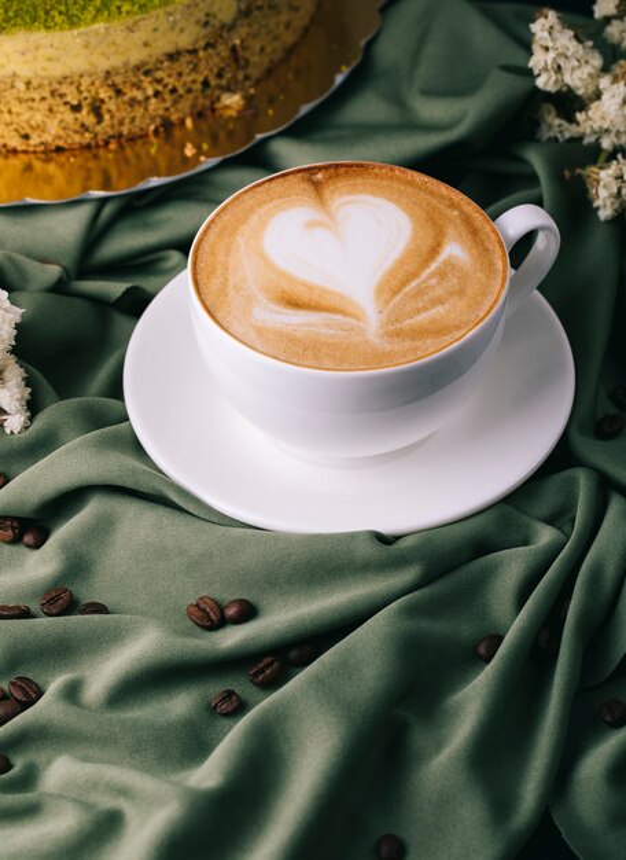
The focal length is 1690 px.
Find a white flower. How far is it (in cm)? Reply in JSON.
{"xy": [563, 58], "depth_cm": 64.0}
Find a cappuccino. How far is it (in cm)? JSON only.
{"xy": [349, 267], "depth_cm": 55.1}
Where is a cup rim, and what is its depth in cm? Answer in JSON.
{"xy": [343, 371], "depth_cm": 51.7}
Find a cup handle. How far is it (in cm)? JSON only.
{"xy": [536, 253], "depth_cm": 56.8}
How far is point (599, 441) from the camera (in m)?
0.581
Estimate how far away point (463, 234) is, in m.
0.557
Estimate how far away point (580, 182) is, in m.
0.657
